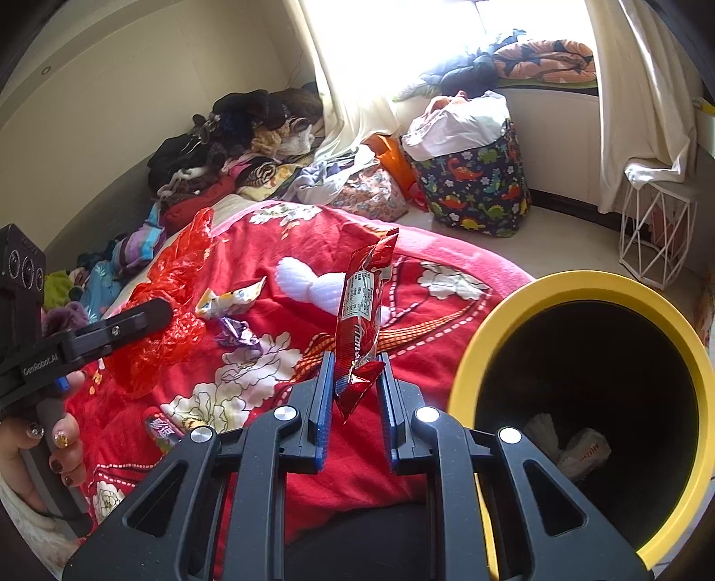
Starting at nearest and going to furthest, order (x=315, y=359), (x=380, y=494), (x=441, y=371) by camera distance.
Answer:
1. (x=380, y=494)
2. (x=441, y=371)
3. (x=315, y=359)

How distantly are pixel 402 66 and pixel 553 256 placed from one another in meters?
1.51

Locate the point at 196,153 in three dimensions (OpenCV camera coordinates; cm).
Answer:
(-102.8, -90.5, 137.9)

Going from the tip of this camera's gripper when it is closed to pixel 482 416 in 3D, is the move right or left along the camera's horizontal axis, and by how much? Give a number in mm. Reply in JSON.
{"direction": "right", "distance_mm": 90}

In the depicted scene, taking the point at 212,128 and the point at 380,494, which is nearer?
the point at 380,494

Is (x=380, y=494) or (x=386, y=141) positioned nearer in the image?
(x=380, y=494)

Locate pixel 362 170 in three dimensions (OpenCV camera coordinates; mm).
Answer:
(37, -660, 1366)

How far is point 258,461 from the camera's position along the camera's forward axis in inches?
2.27

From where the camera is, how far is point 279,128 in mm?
1455

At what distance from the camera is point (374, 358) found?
4.53 inches

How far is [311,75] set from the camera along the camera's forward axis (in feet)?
5.20

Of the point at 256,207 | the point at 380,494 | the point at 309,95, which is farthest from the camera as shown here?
the point at 309,95

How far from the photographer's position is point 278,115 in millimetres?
1403

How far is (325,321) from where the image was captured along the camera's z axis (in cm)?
28.9

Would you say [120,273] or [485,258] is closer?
[485,258]

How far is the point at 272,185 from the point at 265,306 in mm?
1469

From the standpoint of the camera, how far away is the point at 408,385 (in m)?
0.10

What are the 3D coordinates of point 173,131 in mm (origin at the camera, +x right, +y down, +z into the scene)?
(-1541, -1376, 1626)

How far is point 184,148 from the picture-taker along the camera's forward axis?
4.555 feet

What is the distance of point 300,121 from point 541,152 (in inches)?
55.70

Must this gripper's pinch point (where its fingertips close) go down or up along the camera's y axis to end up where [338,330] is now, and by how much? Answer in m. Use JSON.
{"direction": "up", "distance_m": 0.020}

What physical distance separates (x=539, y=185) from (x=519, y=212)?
265mm

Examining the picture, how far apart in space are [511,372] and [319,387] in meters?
0.18

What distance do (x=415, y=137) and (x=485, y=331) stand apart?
1056mm

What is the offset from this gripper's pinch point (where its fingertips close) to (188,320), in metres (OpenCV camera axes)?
(-0.104, -0.020, 0.016)

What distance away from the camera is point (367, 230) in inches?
14.12

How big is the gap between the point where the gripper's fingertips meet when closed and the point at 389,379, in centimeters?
3.3
